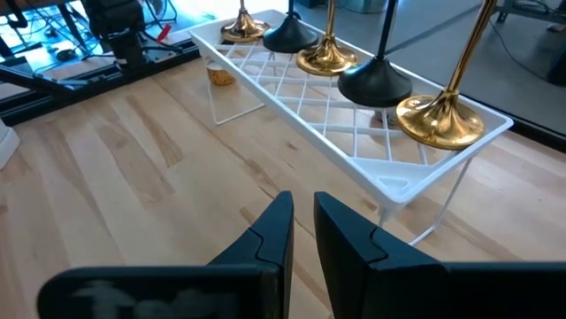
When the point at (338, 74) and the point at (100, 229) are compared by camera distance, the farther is the point at (100, 229).
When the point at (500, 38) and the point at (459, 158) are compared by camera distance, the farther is the point at (500, 38).
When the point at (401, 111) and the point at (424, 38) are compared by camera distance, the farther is the point at (424, 38).
